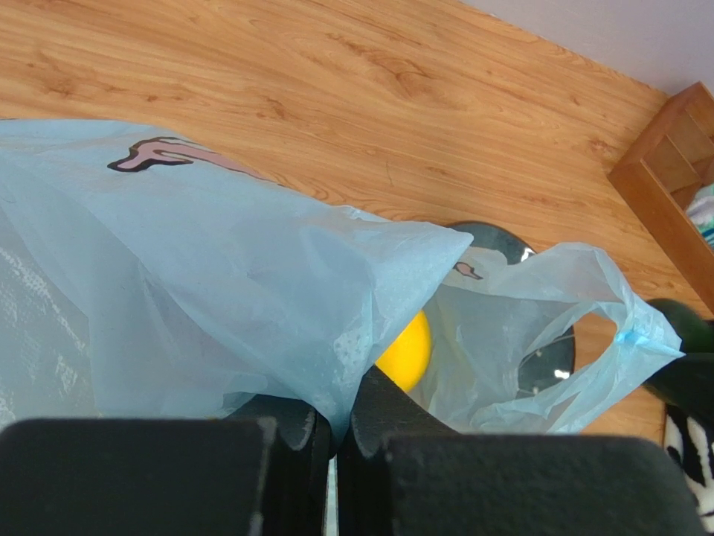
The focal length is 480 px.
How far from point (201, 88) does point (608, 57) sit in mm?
597

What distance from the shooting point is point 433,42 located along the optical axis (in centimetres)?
58.4

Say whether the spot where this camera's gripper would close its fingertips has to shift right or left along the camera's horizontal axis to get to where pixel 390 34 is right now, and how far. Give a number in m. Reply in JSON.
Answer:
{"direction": "right", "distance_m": 0.045}

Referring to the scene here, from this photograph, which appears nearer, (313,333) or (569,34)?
(313,333)

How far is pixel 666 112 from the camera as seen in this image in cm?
71.4

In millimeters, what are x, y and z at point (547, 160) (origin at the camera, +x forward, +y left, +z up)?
(615, -238, 134)

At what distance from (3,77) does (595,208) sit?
2.107 ft

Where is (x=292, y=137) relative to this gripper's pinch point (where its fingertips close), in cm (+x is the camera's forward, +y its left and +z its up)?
(31.2, 5.5, 14.5)

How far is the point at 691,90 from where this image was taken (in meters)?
0.728

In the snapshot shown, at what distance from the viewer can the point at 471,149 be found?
561 millimetres

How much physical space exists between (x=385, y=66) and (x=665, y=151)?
1.386ft

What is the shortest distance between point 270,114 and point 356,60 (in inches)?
5.20

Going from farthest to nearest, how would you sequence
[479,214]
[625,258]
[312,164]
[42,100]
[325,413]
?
[625,258] → [479,214] → [312,164] → [42,100] → [325,413]

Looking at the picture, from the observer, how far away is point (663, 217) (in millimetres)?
641

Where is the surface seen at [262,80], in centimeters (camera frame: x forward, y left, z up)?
(46.5, 9.2, 18.2)

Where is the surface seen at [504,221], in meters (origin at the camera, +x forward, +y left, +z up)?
(0.552, -0.166, 0.052)

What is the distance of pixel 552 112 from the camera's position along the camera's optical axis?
646 millimetres

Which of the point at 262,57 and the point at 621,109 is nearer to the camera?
the point at 262,57

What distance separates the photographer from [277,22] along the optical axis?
0.492 metres

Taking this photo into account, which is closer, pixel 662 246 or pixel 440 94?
pixel 440 94

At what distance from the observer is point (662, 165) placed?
678mm

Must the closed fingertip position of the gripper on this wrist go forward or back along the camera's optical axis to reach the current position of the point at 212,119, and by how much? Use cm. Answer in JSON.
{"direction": "forward", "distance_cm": 28.0}

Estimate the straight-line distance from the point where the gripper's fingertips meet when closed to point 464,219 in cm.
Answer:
40.3

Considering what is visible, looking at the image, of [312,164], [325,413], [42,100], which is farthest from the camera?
[312,164]

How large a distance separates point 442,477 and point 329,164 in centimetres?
45.4

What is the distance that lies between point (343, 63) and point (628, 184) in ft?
1.335

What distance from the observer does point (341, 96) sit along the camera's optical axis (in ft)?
1.643
